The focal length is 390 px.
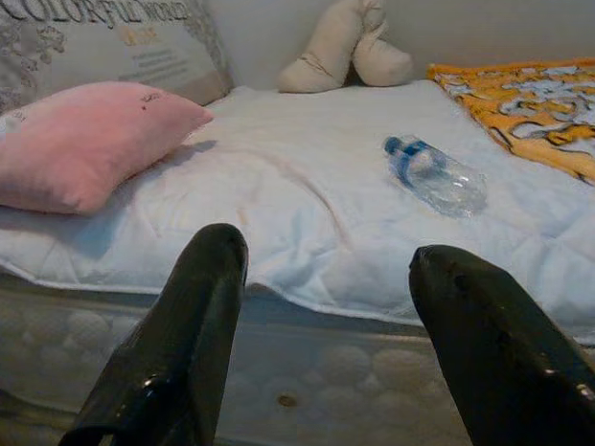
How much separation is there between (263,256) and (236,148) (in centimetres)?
38.6

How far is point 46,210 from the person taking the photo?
51.3 cm

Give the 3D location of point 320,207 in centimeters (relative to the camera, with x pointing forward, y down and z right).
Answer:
(53.2, -2.1, 3.1)

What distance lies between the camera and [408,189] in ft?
1.818

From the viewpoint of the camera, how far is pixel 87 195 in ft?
1.608

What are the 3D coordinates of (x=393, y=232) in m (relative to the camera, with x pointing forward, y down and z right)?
(0.472, 0.011, 0.115)

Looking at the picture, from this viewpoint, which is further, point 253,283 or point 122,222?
point 122,222

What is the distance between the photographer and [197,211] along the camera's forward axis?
54.2 cm

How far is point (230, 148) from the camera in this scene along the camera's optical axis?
793 millimetres

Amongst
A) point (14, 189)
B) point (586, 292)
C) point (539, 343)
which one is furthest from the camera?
point (14, 189)

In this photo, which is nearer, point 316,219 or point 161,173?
point 316,219

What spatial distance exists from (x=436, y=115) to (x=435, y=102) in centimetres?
14.3

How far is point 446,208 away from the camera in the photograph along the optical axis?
501 mm

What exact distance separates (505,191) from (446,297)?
0.509 m

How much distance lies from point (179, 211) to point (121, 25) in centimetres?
71.7

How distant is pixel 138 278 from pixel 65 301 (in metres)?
0.113

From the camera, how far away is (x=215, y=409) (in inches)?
2.84

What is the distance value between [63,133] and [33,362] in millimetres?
338

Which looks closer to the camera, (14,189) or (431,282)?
(431,282)

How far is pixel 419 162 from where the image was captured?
0.562 m

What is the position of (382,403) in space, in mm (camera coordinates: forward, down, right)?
(479, 221, 104)

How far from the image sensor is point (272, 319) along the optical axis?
45.5 centimetres

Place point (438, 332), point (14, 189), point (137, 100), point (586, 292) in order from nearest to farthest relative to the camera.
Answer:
point (438, 332) → point (586, 292) → point (14, 189) → point (137, 100)
